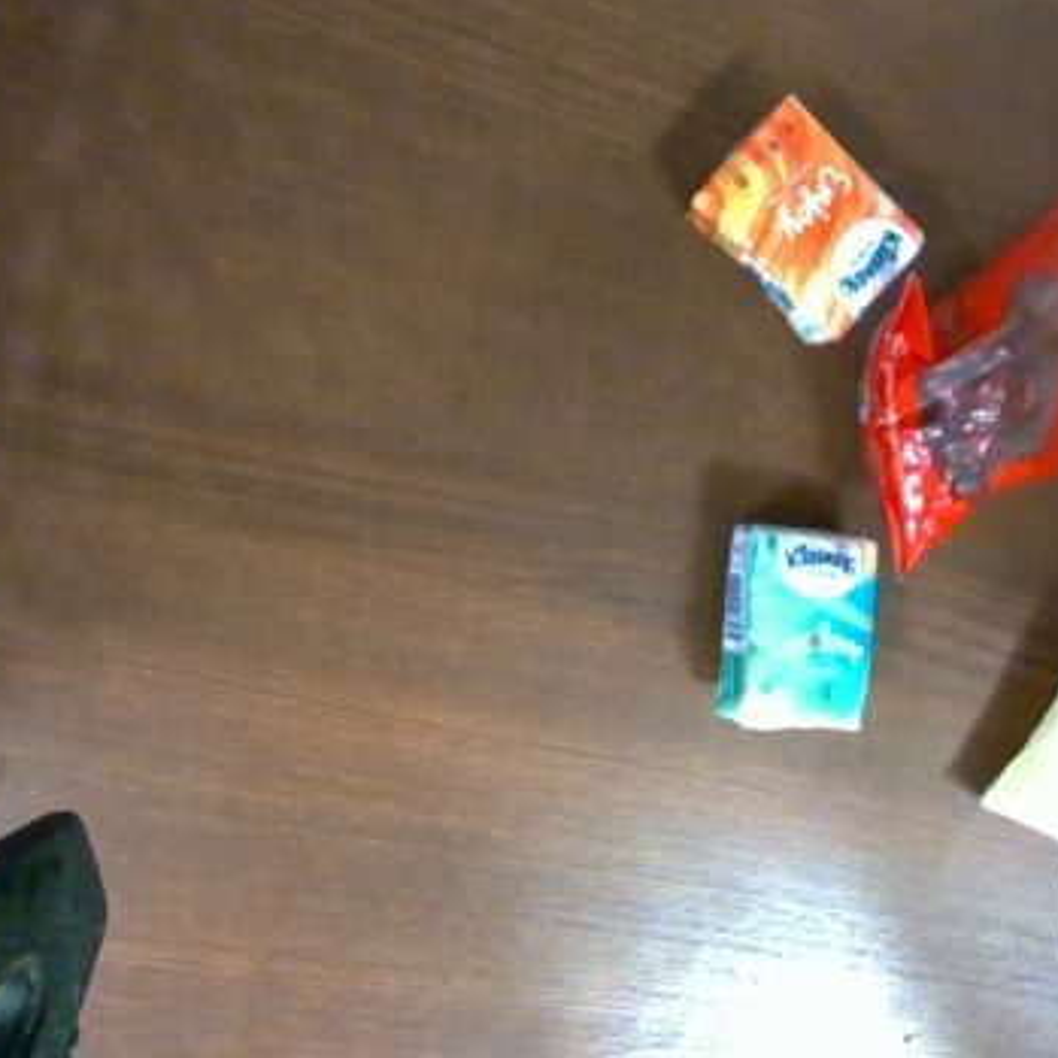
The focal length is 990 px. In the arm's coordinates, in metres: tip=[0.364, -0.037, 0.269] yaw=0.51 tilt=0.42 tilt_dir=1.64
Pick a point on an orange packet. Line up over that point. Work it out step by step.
Orange packet: at (792, 210)
Where the gripper would land: (445, 545)
Offset right in the image ≈ 0.121 m
Offset up in the image ≈ 0.122 m
Image right, in the arm's axes = (cos(yaw), sin(yaw)) = (cos(0.51), sin(0.51)) = (0.873, 0.488)
Image up, in the arm's axes = (-sin(yaw), cos(yaw)) = (-0.488, 0.873)
Move = offset right × image right + offset up × image up = 0.121 × (0.873, 0.488) + 0.122 × (-0.488, 0.873) = (0.046, 0.166) m
New position = tip + move = (0.364, -0.037) + (0.046, 0.166) = (0.410, 0.129) m
Length of the move = √(0.046² + 0.166²) = 0.172 m
Lined up to begin with (within 0.02 m)? 0.172 ≥ 0.02, so no
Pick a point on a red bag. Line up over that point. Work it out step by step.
Red bag: at (1023, 377)
Where the gripper would land: (445, 545)
Offset right in the image ≈ 0.209 m
Offset up in the image ≈ 0.065 m
Image right, in the arm's axes = (cos(yaw), sin(yaw)) = (cos(0.51), sin(0.51)) = (0.873, 0.488)
Image up, in the arm's axes = (-sin(yaw), cos(yaw)) = (-0.488, 0.873)
Move = offset right × image right + offset up × image up = 0.209 × (0.873, 0.488) + 0.065 × (-0.488, 0.873) = (0.151, 0.159) m
New position = tip + move = (0.364, -0.037) + (0.151, 0.159) = (0.515, 0.122) m
Length of the move = √(0.151² + 0.159²) = 0.219 m
Lined up to begin with (within 0.02 m)? 0.219 ≥ 0.02, so no
